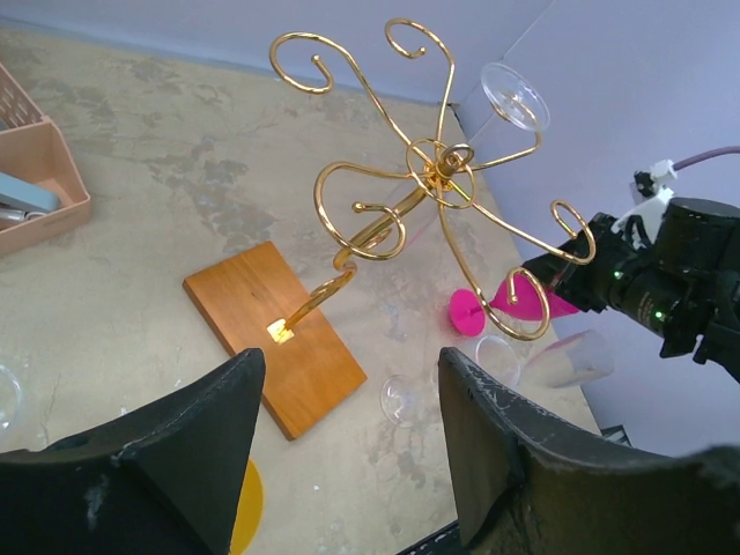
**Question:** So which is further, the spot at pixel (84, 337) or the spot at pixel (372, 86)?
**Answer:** the spot at pixel (372, 86)

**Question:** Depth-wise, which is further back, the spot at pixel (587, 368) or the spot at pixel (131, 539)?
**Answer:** the spot at pixel (587, 368)

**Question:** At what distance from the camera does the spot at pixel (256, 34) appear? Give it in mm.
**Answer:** 683 mm

